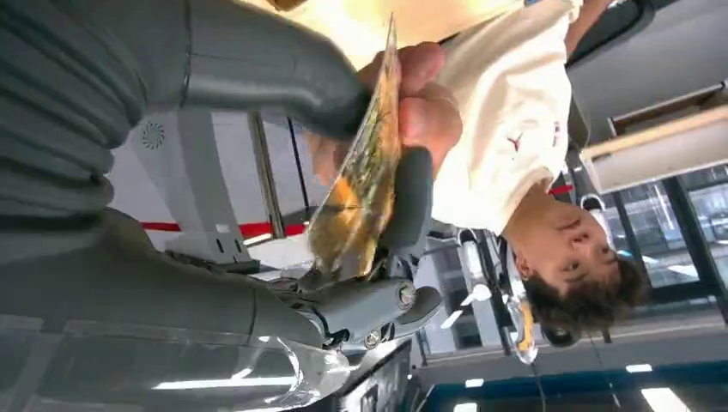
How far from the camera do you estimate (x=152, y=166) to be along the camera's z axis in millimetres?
1246

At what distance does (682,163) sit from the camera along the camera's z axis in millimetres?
2172

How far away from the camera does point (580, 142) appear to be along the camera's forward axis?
2.235 meters

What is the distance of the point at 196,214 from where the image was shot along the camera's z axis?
118.1cm

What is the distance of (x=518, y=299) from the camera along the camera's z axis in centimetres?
176.1

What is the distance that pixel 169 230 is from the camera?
120.5 centimetres

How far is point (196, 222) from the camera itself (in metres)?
1.179

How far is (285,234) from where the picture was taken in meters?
1.565
